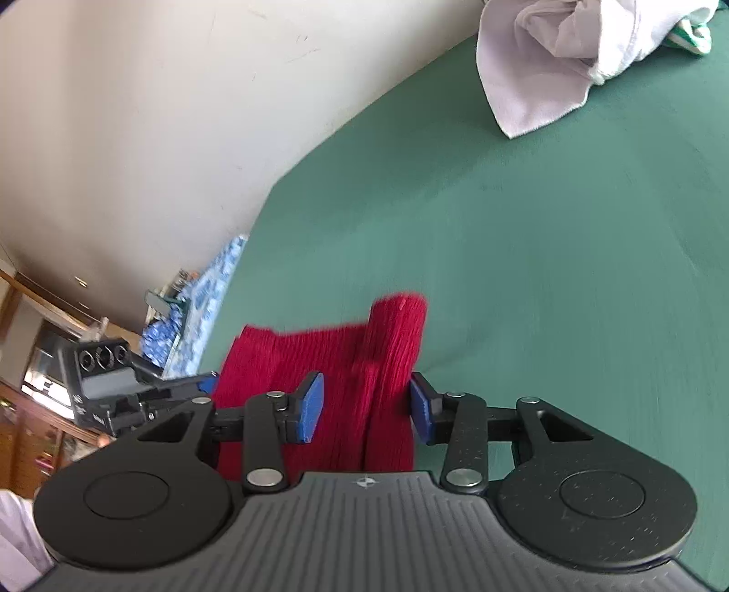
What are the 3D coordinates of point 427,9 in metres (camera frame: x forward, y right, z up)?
(0.313, 0.076, 0.355)

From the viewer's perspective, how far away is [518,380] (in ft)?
0.42

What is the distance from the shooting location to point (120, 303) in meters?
1.33

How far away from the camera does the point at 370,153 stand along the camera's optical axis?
1.117 ft

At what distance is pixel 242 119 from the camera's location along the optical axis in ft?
1.69

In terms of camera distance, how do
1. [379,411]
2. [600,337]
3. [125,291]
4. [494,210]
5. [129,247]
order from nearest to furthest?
1. [600,337]
2. [379,411]
3. [494,210]
4. [129,247]
5. [125,291]

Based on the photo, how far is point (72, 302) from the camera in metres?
1.44

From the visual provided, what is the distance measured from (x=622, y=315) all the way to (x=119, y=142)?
86.0 centimetres

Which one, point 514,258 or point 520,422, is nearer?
point 520,422

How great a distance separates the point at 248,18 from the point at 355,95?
0.672 ft

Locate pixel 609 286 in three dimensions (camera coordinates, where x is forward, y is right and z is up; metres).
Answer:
(0.111, 0.096, 0.004)

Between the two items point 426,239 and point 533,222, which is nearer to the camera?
point 533,222

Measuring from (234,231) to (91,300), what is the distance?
4.261 ft

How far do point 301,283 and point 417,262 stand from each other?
0.14 metres

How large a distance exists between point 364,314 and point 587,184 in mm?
153

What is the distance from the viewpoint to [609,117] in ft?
0.44

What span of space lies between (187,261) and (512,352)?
101.4 centimetres

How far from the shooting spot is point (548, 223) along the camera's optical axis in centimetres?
14.6

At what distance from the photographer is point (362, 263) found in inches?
9.92

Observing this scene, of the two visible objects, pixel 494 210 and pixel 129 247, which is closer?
pixel 494 210

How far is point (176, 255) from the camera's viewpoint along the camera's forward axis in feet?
3.03

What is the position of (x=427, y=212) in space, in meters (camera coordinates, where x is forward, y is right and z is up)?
(0.222, 0.041, 0.055)

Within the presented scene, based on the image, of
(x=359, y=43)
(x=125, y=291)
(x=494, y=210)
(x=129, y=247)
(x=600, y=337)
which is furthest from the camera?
(x=125, y=291)
